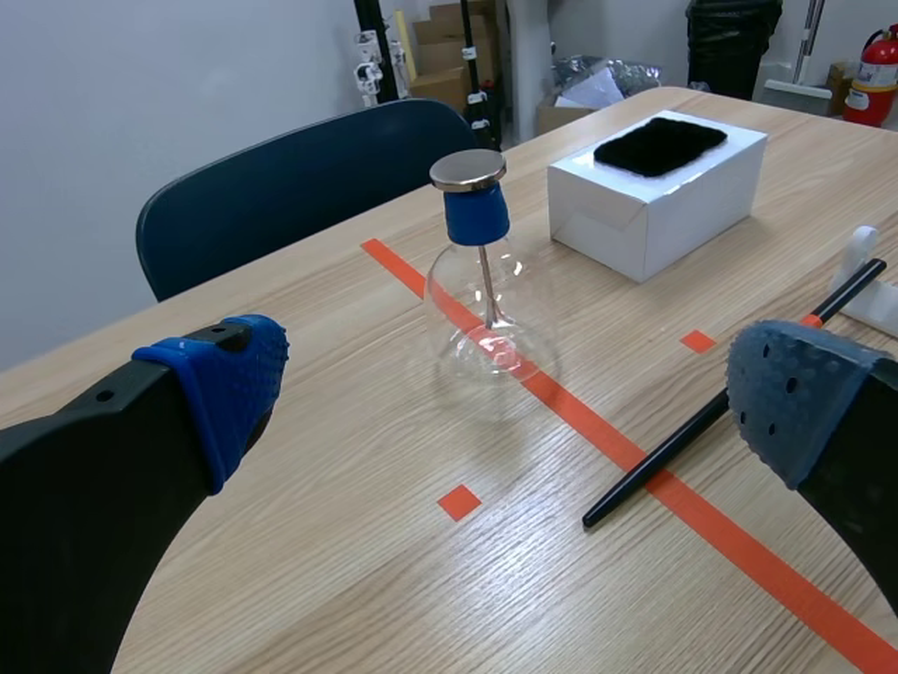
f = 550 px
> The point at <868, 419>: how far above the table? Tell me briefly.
Measured up from the table, the point at <868, 419> is at 22.5 cm.
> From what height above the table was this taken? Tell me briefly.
The lens's height over the table is 29.3 cm.
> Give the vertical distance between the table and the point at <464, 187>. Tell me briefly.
The point at <464, 187> is 15.1 cm above the table.
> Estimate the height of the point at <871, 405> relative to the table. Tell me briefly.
Relative to the table, the height of the point at <871, 405> is 22.7 cm.
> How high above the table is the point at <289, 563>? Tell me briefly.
Relative to the table, the height of the point at <289, 563> is 0.0 cm.
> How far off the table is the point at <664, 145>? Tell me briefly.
The point at <664, 145> is 8.6 cm above the table.
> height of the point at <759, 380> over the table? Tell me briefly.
Measured up from the table, the point at <759, 380> is at 21.4 cm.
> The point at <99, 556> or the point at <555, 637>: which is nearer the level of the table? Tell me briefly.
The one that's lower is the point at <555, 637>.
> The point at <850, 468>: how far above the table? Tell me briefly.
Measured up from the table, the point at <850, 468> is at 21.6 cm.
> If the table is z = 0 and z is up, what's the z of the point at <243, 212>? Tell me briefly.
The point at <243, 212> is 2.5 cm above the table.
